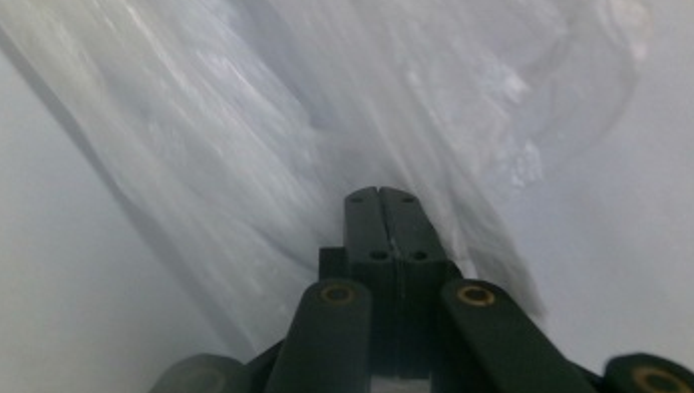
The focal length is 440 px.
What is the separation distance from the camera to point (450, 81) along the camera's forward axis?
121 millimetres

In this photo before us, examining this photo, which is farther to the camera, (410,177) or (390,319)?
(410,177)

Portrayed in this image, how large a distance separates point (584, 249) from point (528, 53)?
60 millimetres

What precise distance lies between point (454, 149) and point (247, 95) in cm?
5.8

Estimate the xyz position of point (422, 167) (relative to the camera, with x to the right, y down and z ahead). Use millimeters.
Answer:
(21, -8, 121)

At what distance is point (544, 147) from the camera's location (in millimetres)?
123

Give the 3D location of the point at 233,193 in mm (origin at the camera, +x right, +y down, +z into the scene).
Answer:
(-30, -1, 116)

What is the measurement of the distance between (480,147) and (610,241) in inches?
2.14

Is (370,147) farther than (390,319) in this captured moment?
Yes

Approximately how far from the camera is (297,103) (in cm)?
12.3

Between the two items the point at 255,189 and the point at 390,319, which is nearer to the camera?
the point at 390,319

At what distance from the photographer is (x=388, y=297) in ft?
0.26

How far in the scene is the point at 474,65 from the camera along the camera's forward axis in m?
0.12

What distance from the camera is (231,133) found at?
116 millimetres

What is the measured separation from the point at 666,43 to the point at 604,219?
6.2cm

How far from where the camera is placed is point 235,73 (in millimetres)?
118

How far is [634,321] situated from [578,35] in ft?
0.28

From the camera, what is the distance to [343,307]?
6.7 centimetres

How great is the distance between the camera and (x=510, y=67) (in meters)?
0.12

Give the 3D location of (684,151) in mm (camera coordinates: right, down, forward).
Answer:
(105, -14, 137)

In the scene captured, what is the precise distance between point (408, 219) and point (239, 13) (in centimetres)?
7.3
